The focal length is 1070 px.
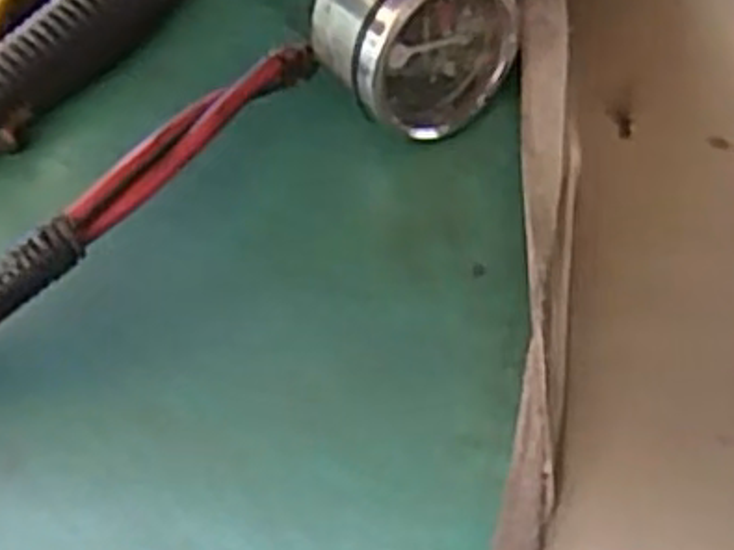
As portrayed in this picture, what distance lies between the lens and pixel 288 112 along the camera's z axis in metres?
0.331

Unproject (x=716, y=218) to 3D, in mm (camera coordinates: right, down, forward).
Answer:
(100, -16, 299)

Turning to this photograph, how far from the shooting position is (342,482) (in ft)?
0.861

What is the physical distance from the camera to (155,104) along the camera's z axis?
1.117 feet

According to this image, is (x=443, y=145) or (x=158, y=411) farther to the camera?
(x=443, y=145)

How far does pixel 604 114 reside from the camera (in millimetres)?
324

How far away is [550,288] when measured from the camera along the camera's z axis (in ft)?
0.927

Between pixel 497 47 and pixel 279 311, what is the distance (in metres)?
0.106

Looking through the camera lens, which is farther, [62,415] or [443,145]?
[443,145]

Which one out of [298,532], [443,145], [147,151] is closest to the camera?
[298,532]

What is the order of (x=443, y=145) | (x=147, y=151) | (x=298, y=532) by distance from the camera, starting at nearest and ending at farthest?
(x=298, y=532) < (x=147, y=151) < (x=443, y=145)

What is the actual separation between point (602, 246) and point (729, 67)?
83 mm

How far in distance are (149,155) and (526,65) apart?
122 millimetres

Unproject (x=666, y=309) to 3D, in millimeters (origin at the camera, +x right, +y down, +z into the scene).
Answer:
(79, 9, 280)

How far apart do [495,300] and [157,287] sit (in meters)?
0.091

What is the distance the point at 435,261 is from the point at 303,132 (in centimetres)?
6.4

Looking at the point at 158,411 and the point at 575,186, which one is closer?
the point at 158,411

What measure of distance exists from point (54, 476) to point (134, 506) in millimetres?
22

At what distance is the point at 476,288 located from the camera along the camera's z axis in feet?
0.954

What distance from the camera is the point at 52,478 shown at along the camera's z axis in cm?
26.6

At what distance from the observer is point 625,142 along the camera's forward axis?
318mm

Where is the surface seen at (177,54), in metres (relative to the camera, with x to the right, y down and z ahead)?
(-0.060, -0.070, 0.343)

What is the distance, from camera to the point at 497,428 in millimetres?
268
